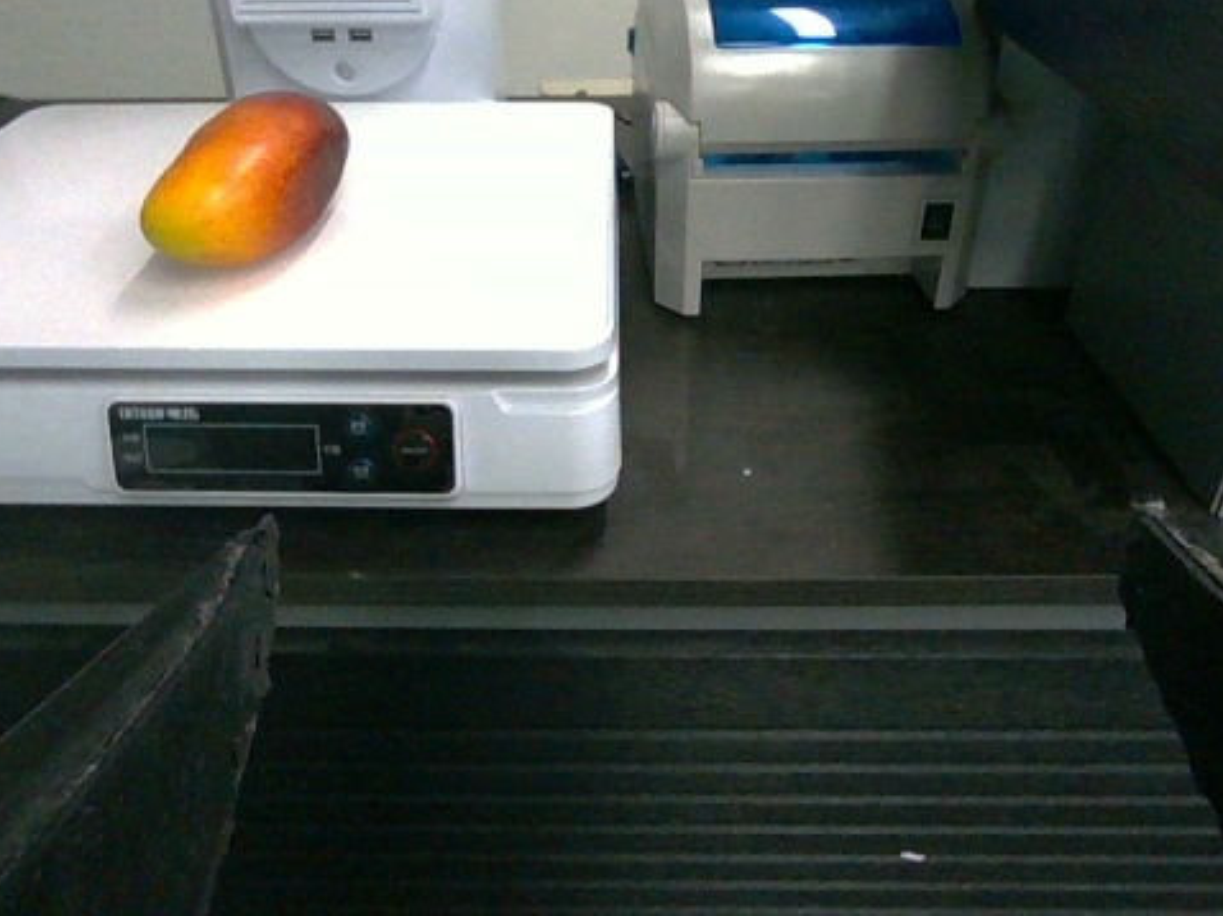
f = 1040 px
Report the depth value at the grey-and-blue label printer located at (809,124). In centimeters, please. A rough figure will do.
51 cm.
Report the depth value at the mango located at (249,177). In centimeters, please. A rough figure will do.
41 cm.
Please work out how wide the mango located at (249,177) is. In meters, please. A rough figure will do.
0.06 m.
